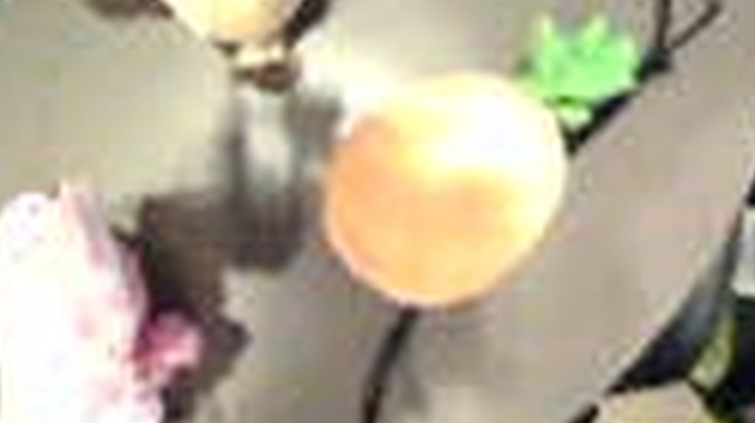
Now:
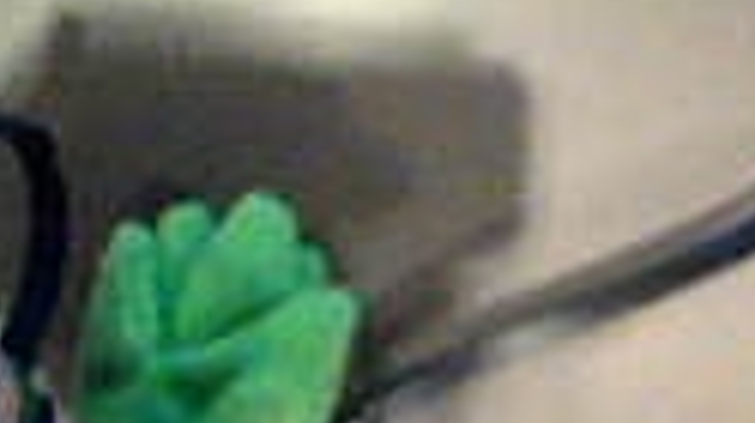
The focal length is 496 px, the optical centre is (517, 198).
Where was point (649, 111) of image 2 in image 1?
[452, 60]
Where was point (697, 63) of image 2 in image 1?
[478, 35]
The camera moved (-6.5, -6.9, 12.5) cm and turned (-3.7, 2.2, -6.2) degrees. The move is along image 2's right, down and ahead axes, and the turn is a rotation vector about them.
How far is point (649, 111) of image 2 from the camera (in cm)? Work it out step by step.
Same point in image 1: (452, 60)
Lens distortion: small
Corrected for the turn = (452, 60) rotated by (3.7, -2.2, 6.2) degrees = (448, 17)
Parallax in x = 448 - 649 = -201 px
Pixels from centre = 448 - 517 = -69 px
Depth = (focal length * move right - pixels from centre * move ahead) / parallax = (496 * (-6.5) - (-69) * 12.5) / (-201) = (-3224 - (-862.5)) / (-201) = -2361.5 / (-201) = 11.7 cm
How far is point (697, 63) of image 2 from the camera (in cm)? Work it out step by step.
Same point in image 1: (478, 35)
Lens distortion: too large to triangulate
Depth: about 11.7 cm
